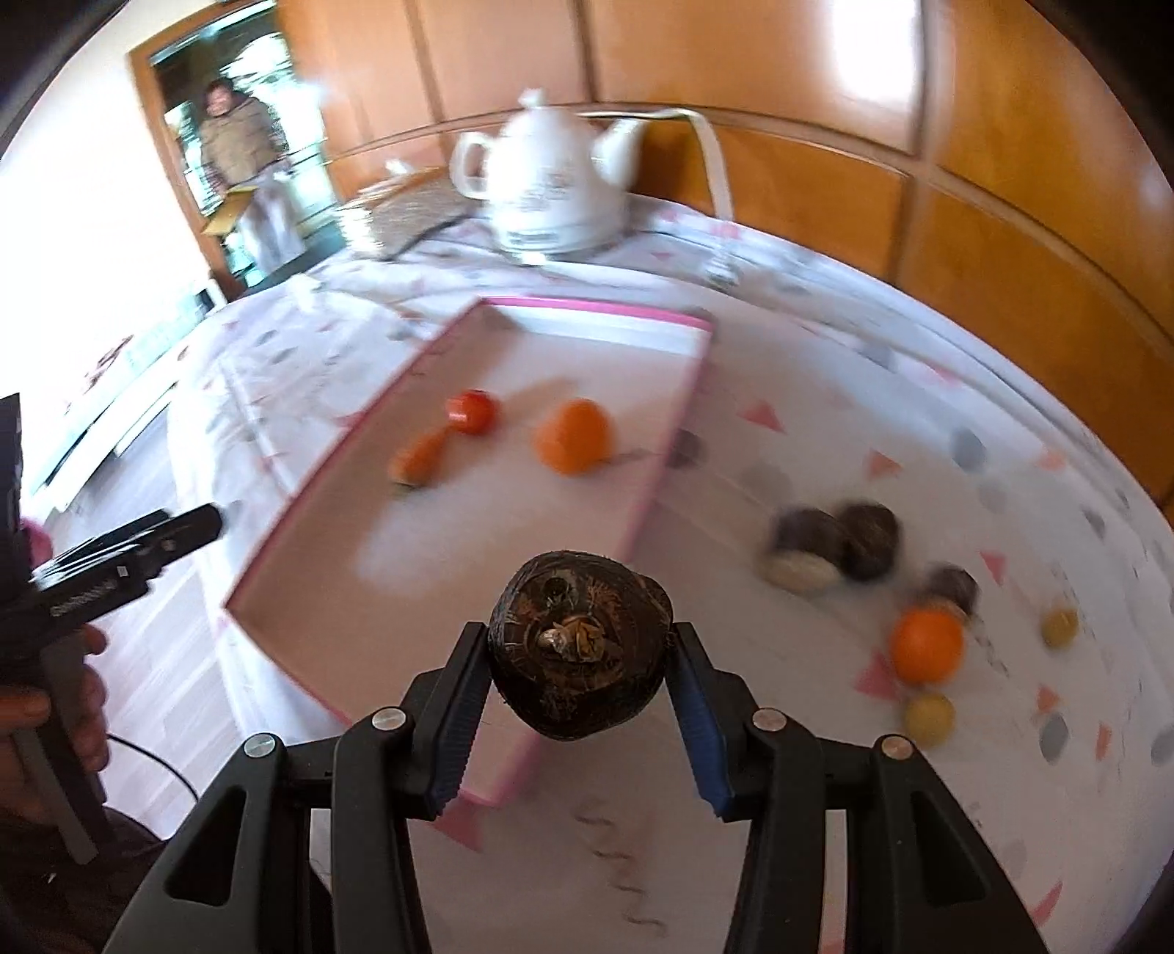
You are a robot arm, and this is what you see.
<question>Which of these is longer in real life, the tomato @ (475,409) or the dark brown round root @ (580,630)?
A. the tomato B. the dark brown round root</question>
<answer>B</answer>
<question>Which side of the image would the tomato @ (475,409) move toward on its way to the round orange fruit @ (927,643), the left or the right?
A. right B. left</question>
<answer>A</answer>
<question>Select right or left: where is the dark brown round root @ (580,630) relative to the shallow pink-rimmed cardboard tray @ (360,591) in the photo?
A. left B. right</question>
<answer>B</answer>
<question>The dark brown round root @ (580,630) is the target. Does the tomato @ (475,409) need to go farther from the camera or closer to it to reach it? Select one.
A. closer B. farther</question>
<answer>A</answer>
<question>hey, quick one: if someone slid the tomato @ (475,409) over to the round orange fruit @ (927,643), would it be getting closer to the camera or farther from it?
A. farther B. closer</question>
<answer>B</answer>
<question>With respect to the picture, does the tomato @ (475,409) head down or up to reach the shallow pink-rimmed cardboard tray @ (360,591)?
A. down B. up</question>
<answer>A</answer>
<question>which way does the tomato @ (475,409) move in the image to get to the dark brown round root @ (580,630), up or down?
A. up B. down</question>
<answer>B</answer>
